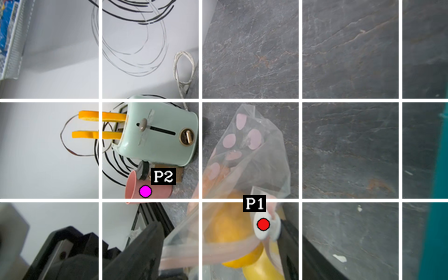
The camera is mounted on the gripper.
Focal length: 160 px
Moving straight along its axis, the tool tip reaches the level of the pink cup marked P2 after 22.7 centimeters.
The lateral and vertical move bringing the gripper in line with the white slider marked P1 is 2.4 centimeters to the right and 1.0 centimeters up.
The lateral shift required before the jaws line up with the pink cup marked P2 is 18.5 centimeters to the left.
